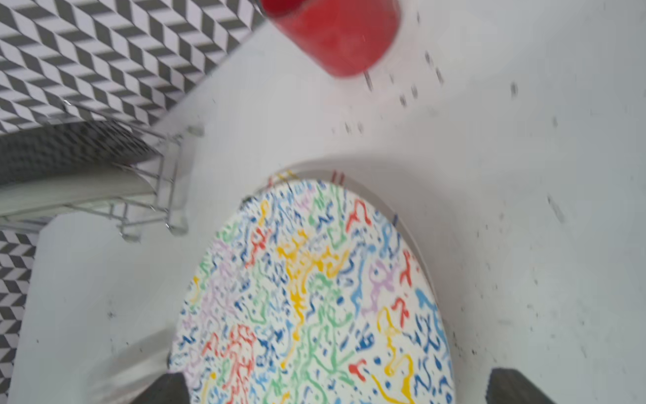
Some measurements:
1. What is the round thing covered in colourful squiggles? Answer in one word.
plate
2. Give me the depth of the plate at (322, 319).
About 21.5 centimeters.
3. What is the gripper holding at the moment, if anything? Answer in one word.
nothing
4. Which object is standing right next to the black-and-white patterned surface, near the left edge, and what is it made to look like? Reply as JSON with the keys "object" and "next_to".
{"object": "wire rack", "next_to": "black-and-white patterned surface"}
5. Range to pixel (280, 108)?
About 32.4 centimeters.
6. How far into the scene is pixel (232, 387), counting from the camera?
About 8.3 centimeters.
